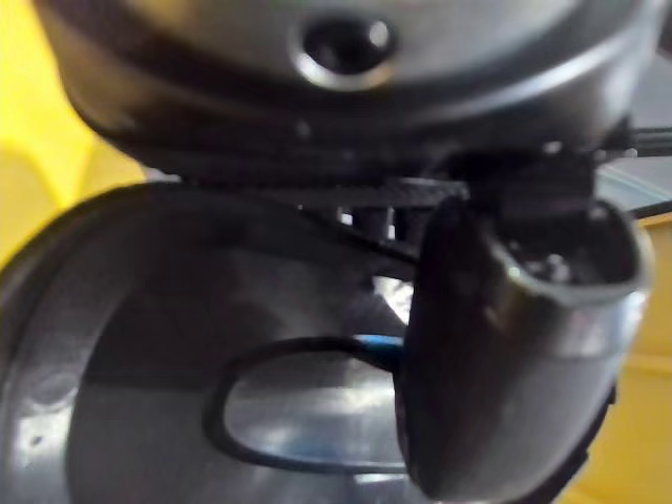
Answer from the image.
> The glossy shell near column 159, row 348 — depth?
~7.8 centimetres
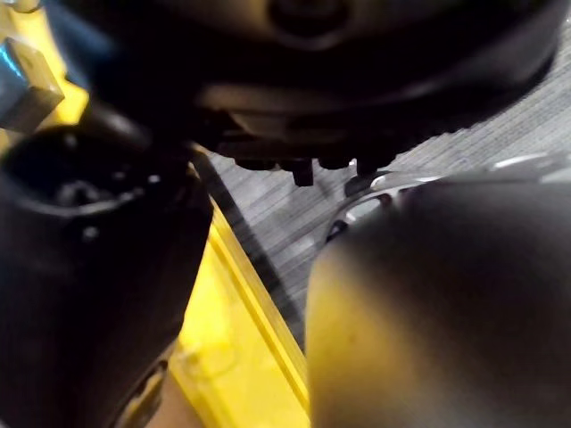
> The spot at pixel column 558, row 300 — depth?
~5.5 centimetres
